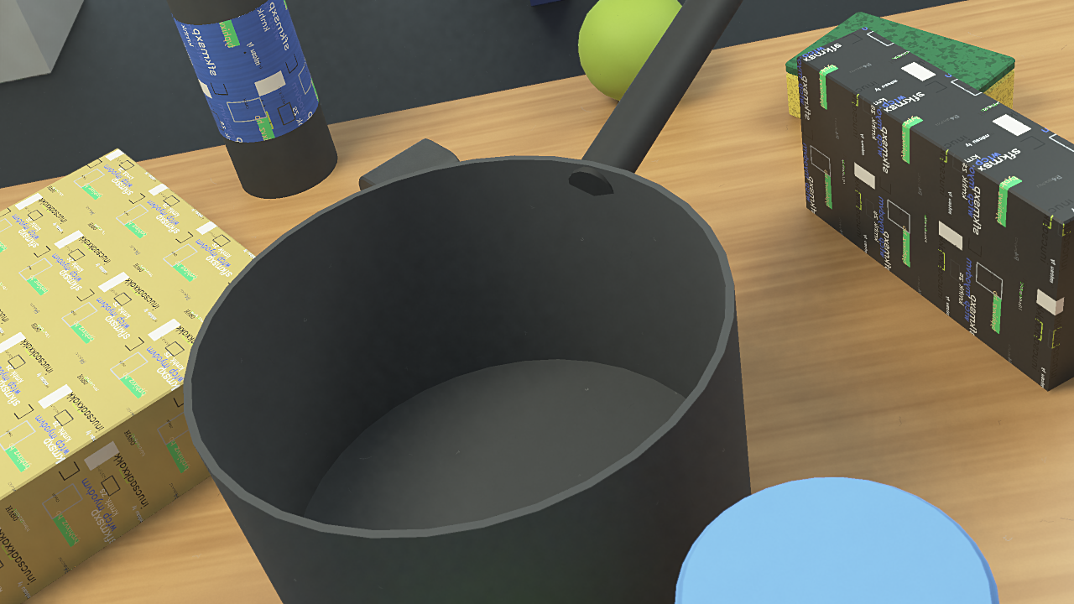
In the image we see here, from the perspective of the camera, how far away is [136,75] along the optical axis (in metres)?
2.81

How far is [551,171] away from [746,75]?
0.27m

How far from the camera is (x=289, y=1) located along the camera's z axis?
2955 mm

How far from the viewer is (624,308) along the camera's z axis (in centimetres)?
56.5

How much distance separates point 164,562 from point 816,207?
0.35 metres

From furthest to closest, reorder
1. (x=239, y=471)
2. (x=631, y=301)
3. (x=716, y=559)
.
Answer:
(x=631, y=301) → (x=239, y=471) → (x=716, y=559)

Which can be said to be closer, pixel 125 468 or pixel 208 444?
pixel 208 444

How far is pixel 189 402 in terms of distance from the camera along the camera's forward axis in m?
0.46

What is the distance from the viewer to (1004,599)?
470 mm

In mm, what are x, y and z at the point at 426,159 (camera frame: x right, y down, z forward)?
(-61, -79, 722)

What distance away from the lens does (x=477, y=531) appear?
39.1cm

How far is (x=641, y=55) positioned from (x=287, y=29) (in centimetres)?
19.6

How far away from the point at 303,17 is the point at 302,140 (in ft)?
7.33

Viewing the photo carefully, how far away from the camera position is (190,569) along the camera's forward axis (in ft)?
1.82

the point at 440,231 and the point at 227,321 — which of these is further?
the point at 440,231

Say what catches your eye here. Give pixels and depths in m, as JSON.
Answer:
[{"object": "box", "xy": [946, 195], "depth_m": 0.544}]

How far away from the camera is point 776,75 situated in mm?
761

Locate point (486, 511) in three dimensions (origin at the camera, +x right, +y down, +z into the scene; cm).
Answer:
(-2.1, 8.7, 54.2)
